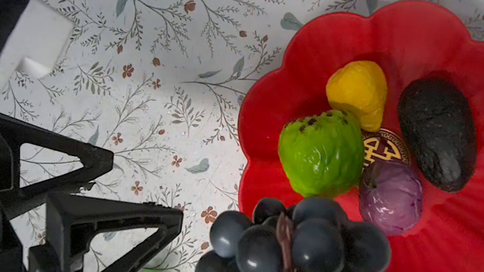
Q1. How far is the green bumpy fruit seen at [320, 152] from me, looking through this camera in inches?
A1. 11.2 inches

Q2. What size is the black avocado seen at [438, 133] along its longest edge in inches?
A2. 3.6 inches

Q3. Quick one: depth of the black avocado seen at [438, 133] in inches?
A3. 11.0 inches

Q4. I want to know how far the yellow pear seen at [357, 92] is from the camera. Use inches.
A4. 12.0 inches

